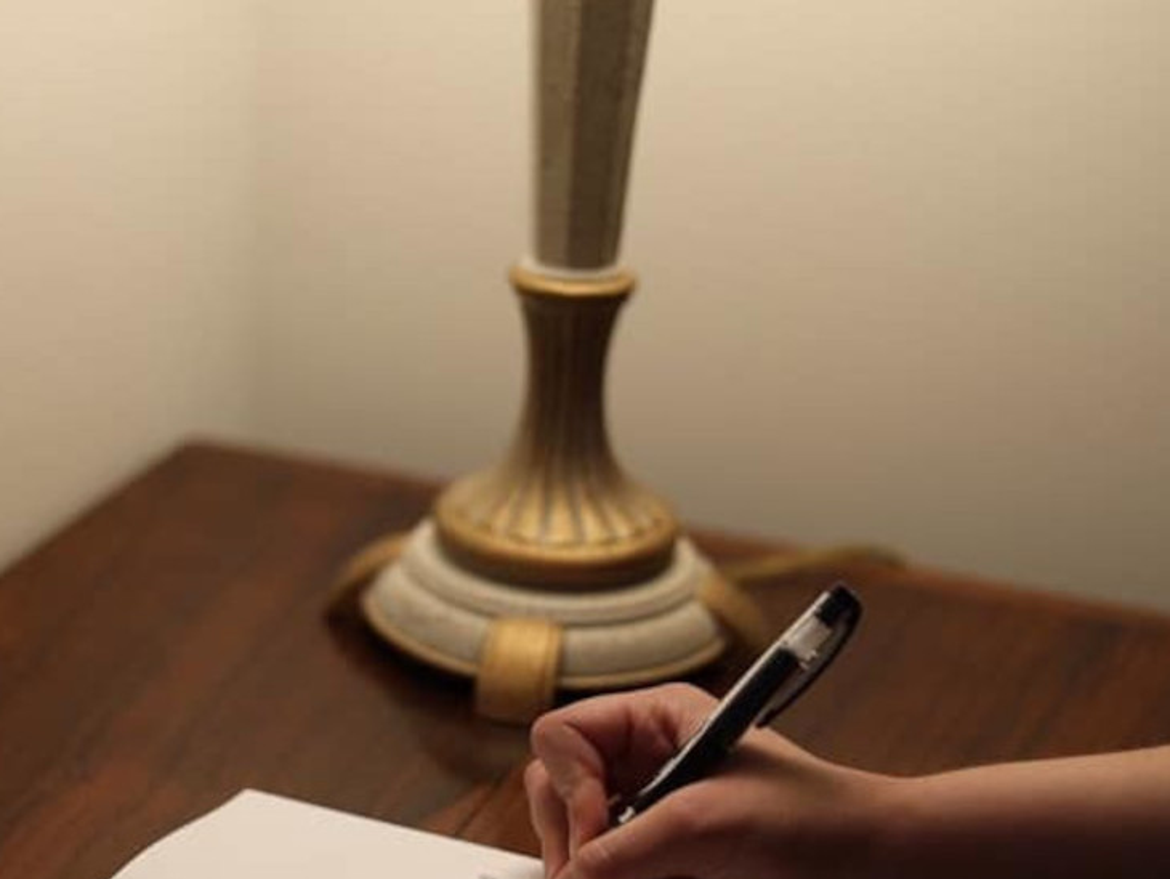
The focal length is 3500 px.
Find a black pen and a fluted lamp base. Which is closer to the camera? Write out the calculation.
Black pen: pixel (750, 701), depth ≈ 101.3 cm
Fluted lamp base: pixel (542, 624), depth ≈ 118.1 cm
Compare the depths: 101.3 < 118.1
Answer: black pen
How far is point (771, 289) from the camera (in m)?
1.379
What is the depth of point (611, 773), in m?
1.061
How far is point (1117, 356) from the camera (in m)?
1.343
